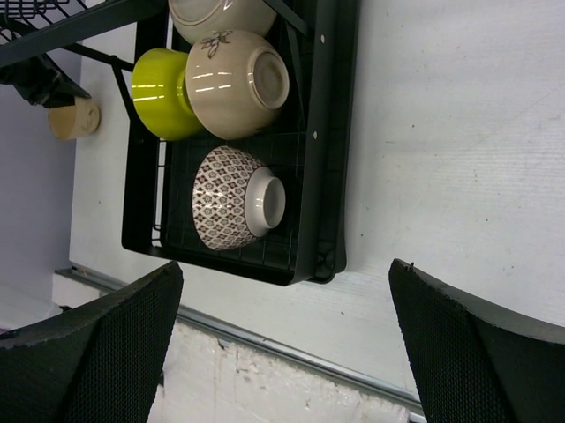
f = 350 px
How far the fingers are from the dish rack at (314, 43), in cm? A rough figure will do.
about 25 cm
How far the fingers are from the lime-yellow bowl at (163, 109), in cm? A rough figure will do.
about 31 cm
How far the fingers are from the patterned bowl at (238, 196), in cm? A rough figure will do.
about 19 cm
